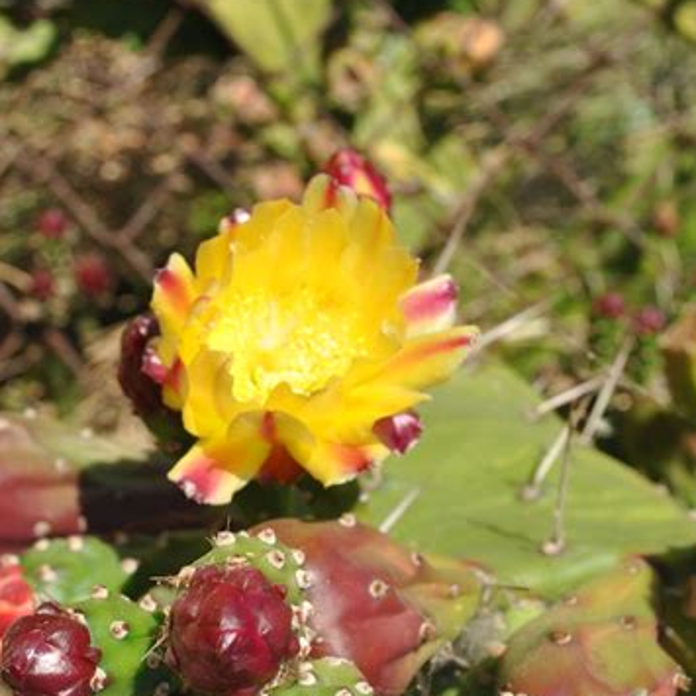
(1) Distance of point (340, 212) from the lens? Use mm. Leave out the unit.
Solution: 497
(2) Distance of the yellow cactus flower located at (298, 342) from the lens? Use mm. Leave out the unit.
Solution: 506
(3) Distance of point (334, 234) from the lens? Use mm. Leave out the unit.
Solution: 497
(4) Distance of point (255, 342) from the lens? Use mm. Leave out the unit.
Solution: 506
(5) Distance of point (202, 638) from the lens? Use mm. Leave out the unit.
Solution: 411
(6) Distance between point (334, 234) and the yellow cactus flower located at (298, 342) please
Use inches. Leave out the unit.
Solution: 1.0
